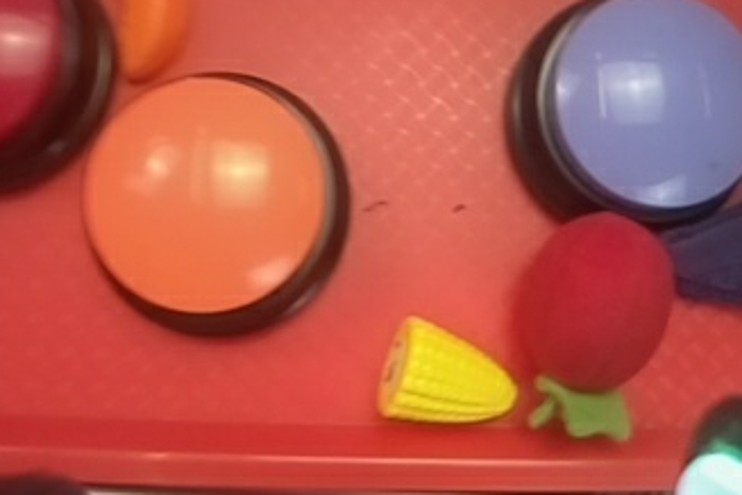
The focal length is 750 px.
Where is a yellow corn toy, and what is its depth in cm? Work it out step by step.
Pixel: (439, 378)
Edge pixels: (386, 366), (510, 379)
Size in pixels = sqrt((510 - 386)^2 + (379 - 366)^2) = 125 px
Real size: about 4.0 cm
Depth = focal length * real size / size in pixels = 750 * 4.0 / 125 = 24.0 cm
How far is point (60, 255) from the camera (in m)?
0.249
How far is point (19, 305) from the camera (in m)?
0.247
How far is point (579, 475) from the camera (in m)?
0.242
